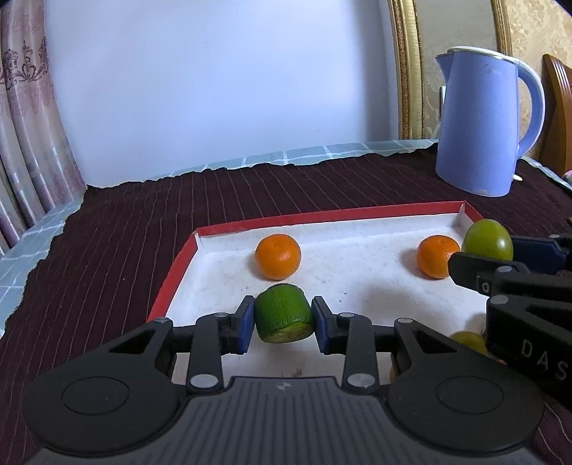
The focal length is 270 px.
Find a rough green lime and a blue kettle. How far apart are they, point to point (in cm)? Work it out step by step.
Rough green lime: at (282, 312), depth ≈ 13.2 cm
Blue kettle: at (479, 151), depth ≈ 31.1 cm
Difference across the image ≈ 34.2 cm
Depth difference = 31.1 - 13.2 = 17.9 cm
Straight-line distance = sqrt(difference across the image^2 + depth difference^2) = sqrt(34.2^2 + 17.9^2) = 38.6 cm
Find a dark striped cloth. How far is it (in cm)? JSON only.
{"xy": [94, 289], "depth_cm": 27.2}
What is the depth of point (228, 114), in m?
0.760
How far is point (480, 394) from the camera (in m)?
0.044
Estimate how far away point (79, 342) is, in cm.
20.6
